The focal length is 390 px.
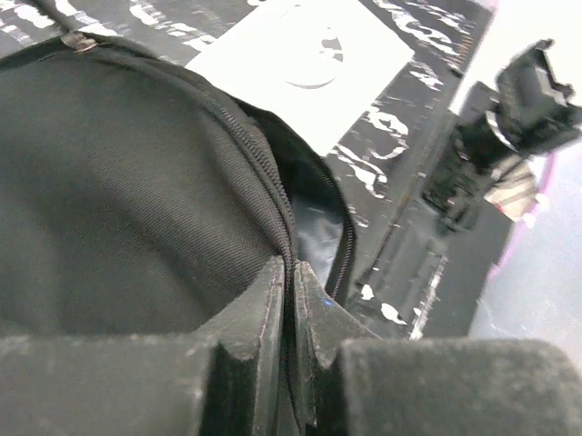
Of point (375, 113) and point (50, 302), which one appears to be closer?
point (50, 302)

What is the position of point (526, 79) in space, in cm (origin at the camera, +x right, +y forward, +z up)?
(20.9, 34.5, 12.3)

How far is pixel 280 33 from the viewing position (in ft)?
1.330

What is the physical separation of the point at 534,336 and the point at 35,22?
58.0 cm

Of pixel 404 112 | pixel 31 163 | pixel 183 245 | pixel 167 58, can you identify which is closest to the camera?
pixel 183 245

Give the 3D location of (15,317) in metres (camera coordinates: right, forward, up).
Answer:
(-0.174, 0.246, -0.063)

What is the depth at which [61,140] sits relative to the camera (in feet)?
0.852

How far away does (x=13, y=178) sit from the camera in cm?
26.3

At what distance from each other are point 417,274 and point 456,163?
5.59 inches

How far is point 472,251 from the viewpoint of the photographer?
0.423 meters

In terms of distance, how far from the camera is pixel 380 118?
1.440 feet

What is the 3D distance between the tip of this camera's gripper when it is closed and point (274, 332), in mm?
65

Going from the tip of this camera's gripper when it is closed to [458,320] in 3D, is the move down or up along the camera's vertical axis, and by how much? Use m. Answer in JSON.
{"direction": "down", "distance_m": 0.084}

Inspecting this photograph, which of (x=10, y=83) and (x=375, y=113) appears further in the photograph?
(x=375, y=113)

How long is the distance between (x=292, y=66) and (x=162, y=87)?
0.180 metres

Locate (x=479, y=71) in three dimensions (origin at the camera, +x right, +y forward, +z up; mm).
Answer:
(251, 518, 195)

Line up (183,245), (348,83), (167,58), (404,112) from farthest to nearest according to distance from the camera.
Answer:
1. (404,112)
2. (348,83)
3. (167,58)
4. (183,245)

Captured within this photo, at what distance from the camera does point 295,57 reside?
0.402m

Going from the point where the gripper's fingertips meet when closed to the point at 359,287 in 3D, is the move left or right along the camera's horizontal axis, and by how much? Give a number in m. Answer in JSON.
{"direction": "right", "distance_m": 0.067}

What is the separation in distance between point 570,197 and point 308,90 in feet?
1.215

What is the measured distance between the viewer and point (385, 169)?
420 mm

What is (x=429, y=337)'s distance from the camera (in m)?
0.376

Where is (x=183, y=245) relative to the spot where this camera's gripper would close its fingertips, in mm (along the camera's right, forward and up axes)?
(-63, 84, 3)

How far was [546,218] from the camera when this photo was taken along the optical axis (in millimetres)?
472

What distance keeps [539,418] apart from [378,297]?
35.9cm

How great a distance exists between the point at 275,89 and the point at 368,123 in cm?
11.3
